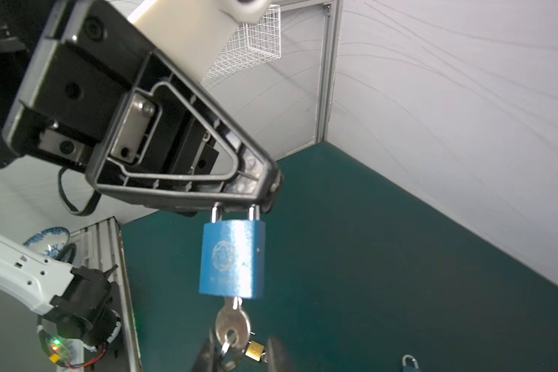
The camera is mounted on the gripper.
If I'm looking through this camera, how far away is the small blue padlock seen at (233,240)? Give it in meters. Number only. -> 0.086
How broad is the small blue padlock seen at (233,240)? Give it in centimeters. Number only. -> 2.3
